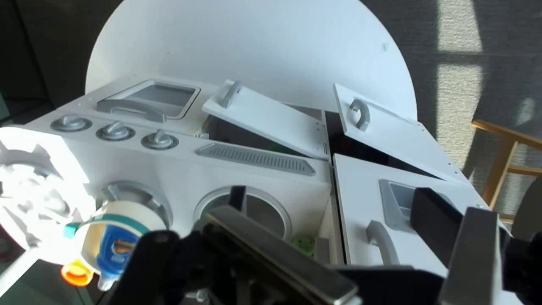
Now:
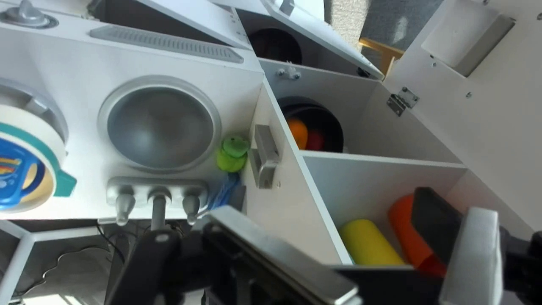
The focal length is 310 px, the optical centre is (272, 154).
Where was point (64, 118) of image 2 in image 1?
[171, 212]
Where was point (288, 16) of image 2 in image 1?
[362, 132]
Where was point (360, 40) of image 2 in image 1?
[473, 122]
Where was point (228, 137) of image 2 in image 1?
[296, 239]
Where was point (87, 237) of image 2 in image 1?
hidden
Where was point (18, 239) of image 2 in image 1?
hidden
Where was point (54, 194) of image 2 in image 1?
hidden
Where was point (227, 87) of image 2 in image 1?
[297, 197]
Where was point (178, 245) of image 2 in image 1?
on the gripper
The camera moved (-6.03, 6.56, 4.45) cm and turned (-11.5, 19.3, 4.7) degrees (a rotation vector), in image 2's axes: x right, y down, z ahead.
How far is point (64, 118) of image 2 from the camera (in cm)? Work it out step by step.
Match in image 1: (171, 212)
Lens distortion: small
Corrected for the turn = (171, 212) rotated by (11.5, -19.3, -4.7) degrees = (43, 168)
Shift in y = 168 − 118 = 50 px
Pixels from centre = 168 − 154 = 14 px
Depth = (focal length × move down − pixels from centre × move ahead) ÷ shift = (310 × 6.56 − 14 × 4.45) ÷ 50 = (2033.6 − 62.3) ÷ 50 = 1971.3 ÷ 50 = 39.4 cm
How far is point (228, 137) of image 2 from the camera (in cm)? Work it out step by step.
Match in image 1: (296, 239)
Lens distortion: small
Corrected for the turn = (296, 239) rotated by (11.5, -19.3, -4.7) degrees = (195, 178)
Shift in y = 178 − 137 = 41 px
Pixels from centre = 178 − 154 = 24 px
Depth = (focal length × move down − pixels from centre × move ahead) ÷ shift = (310 × 6.56 − 24 × 4.45) ÷ 41 = (2033.6 − 106.8) ÷ 41 = 1926.8 ÷ 41 = 47.0 cm
